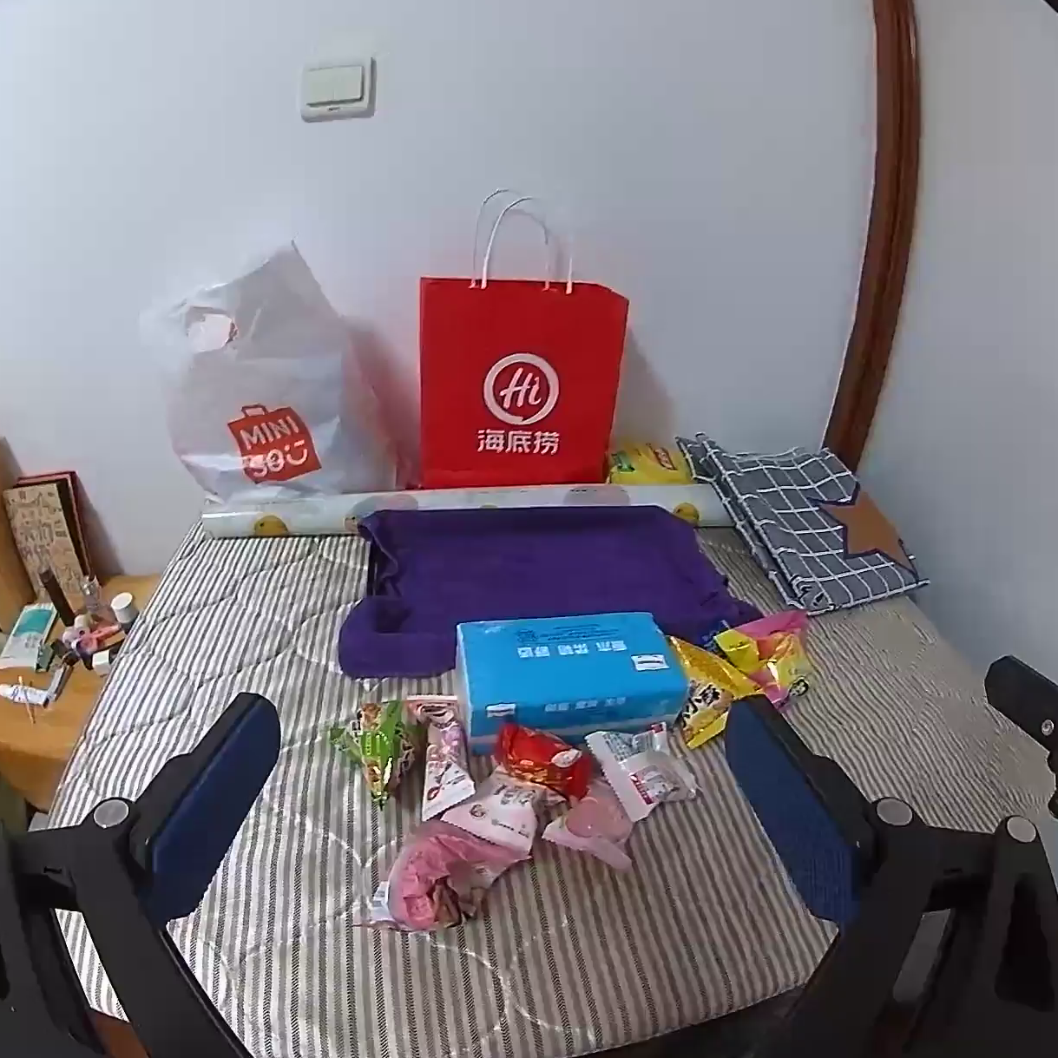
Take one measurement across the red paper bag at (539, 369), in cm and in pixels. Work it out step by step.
Actual span ≈ 22.4 cm
Opposite edges: (420, 369), (619, 369)
Apparent span = 619 - 420 = 199 px
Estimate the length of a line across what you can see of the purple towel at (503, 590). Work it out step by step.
Actual span ≈ 33.8 cm
Opposite edges: (369, 594), (725, 584)
Apparent span = sqrt((725 - 369)^2 + (594 - 584)^2) = 356 px
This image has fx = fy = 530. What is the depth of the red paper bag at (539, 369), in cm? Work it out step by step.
Distance from the camera = focal length * actual span / apparent span = 530 * 22.4 / 199 = 59.7 cm
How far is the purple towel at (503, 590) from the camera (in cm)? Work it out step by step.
Distance from the camera = focal length * actual span / apparent span = 530 * 33.8 / 356 = 50.3 cm
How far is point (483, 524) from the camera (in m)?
0.58
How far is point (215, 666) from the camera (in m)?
0.40
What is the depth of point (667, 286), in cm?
63.0
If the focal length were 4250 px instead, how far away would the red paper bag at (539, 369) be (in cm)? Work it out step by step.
Distance from the camera = focal length * actual span / apparent span = 4250 * 22.4 / 199 = 478.4 cm
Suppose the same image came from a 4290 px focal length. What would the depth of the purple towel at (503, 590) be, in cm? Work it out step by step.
Distance from the camera = focal length * actual span / apparent span = 4290 * 33.8 / 356 = 407.3 cm
